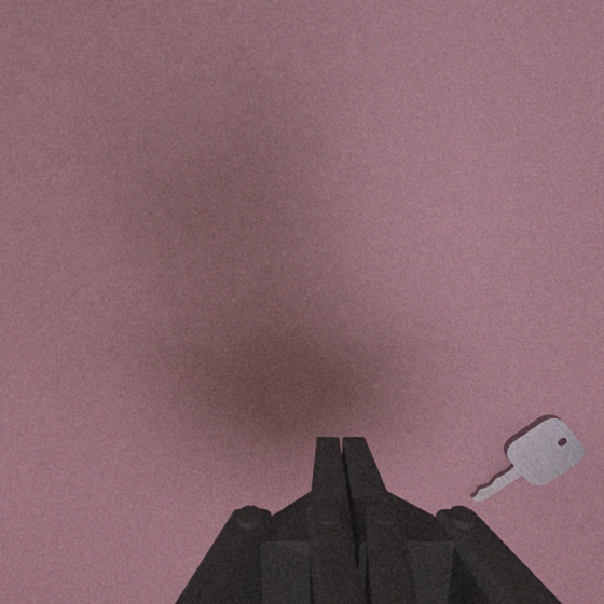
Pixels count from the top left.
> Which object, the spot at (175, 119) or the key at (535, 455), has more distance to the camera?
I think the key at (535, 455).
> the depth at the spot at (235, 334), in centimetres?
Around 16.2 centimetres.
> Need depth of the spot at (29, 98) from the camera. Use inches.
Approximately 5.5 inches.
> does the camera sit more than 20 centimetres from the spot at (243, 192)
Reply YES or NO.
NO
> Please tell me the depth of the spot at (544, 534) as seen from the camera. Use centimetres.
Its depth is about 19.0 centimetres.
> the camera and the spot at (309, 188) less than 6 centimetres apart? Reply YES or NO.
NO
